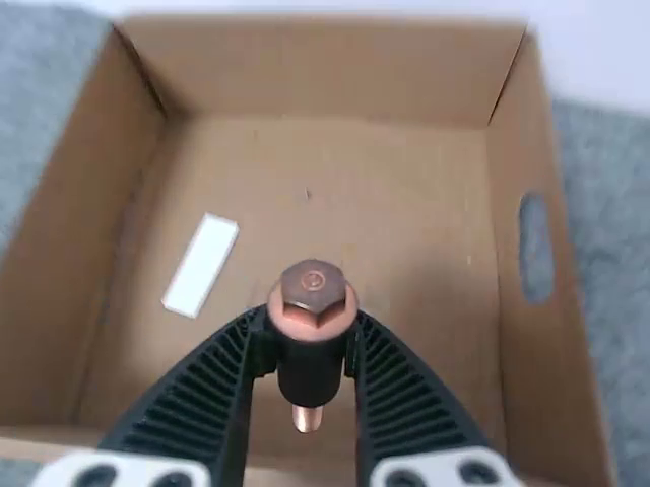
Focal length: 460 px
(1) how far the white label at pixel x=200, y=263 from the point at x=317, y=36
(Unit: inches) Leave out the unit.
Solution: 4.8
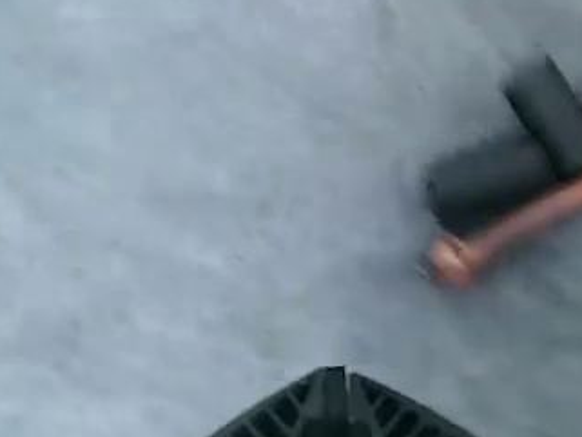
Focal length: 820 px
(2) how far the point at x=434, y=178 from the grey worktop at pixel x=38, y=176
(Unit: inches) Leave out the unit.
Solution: 4.6
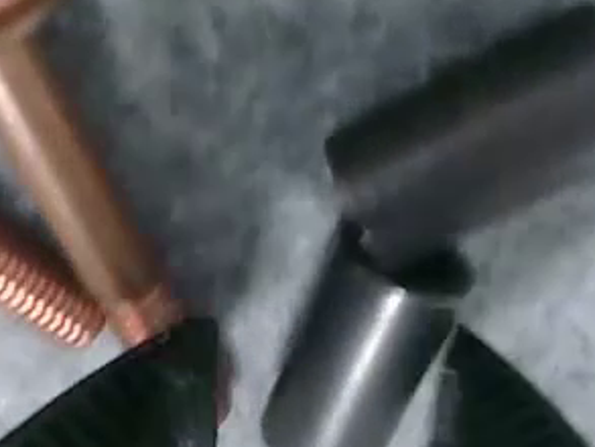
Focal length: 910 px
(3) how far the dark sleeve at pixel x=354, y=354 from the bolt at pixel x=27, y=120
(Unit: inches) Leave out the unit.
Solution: 1.9
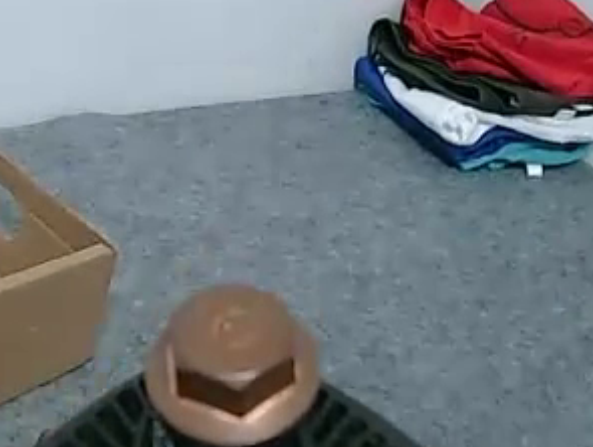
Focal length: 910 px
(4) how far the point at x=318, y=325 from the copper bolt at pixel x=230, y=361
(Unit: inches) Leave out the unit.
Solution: 15.2
